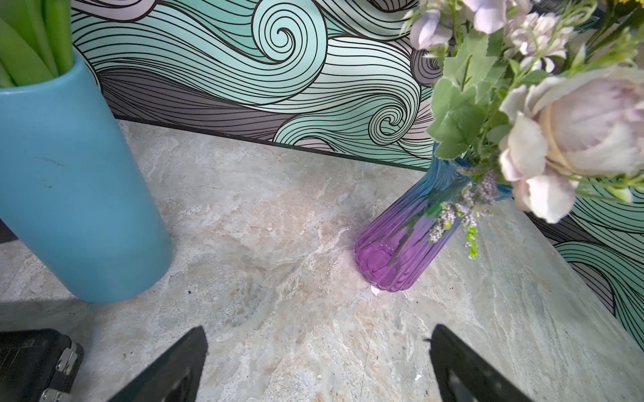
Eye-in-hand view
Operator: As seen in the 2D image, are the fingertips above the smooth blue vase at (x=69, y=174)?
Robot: No.
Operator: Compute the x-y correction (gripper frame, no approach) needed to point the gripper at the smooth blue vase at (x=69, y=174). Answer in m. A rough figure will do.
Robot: Shift 0.16 m to the left and 0.04 m up.
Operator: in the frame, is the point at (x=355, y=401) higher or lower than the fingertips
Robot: The point at (x=355, y=401) is lower in the frame.
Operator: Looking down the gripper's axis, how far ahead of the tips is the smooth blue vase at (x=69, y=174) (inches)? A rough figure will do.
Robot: The smooth blue vase at (x=69, y=174): 3 in.
